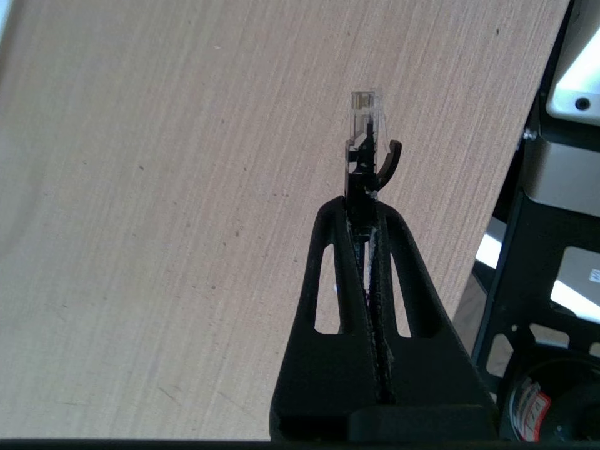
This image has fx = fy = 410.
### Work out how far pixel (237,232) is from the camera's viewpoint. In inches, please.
12.1

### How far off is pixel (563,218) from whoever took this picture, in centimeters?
29.1

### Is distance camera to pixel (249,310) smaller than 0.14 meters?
No.

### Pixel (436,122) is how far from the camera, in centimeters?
27.4

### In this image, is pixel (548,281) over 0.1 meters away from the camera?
Yes.

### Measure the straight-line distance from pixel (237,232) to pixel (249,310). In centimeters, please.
5.9

